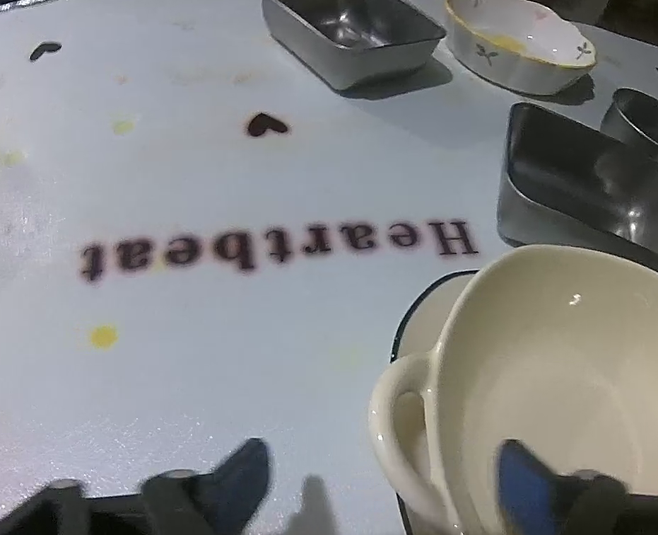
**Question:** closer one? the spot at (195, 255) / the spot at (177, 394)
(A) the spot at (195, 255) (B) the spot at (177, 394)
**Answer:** (B)

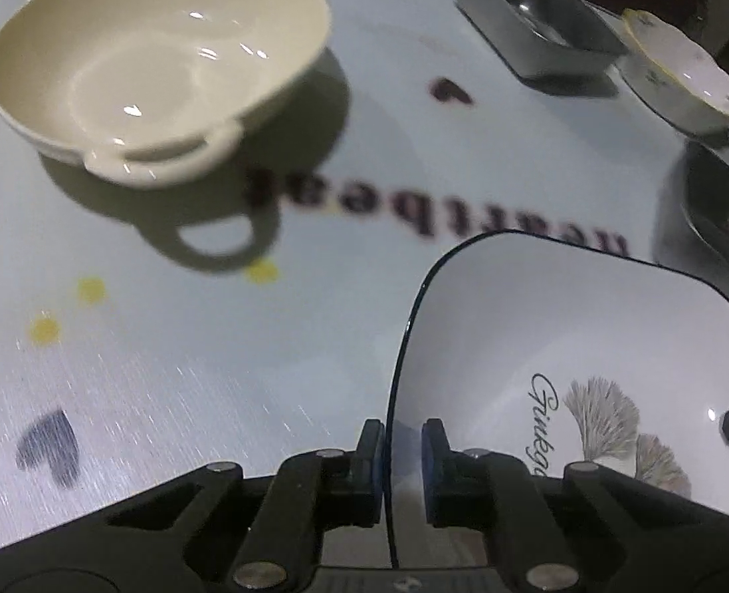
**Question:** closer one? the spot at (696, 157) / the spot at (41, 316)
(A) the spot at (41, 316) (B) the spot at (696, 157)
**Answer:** (A)

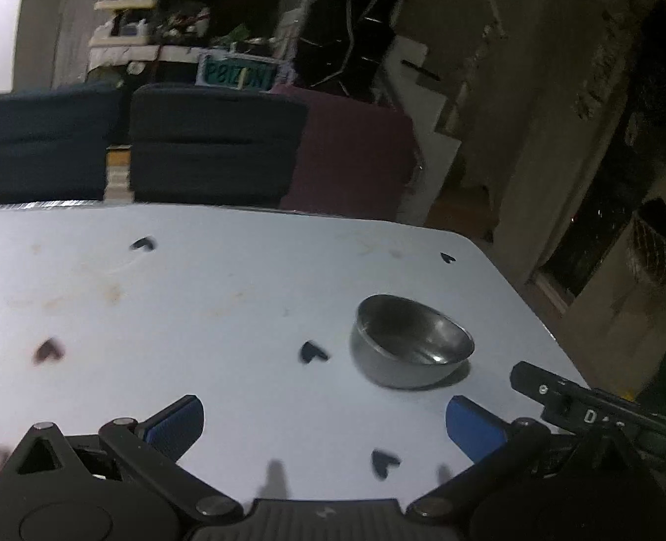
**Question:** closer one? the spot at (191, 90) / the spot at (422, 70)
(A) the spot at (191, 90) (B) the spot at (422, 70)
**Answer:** (A)

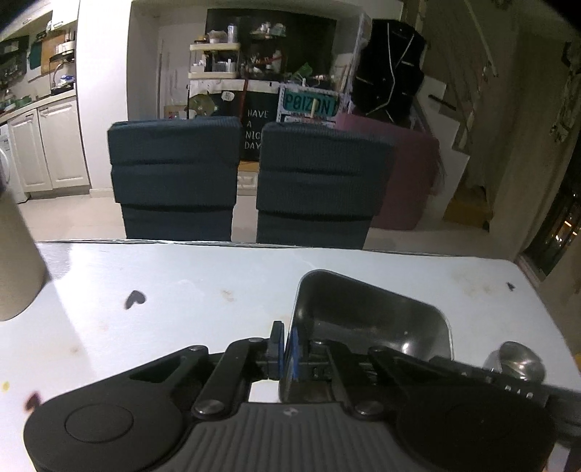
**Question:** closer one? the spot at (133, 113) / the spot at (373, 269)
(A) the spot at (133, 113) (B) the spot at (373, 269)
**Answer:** (B)

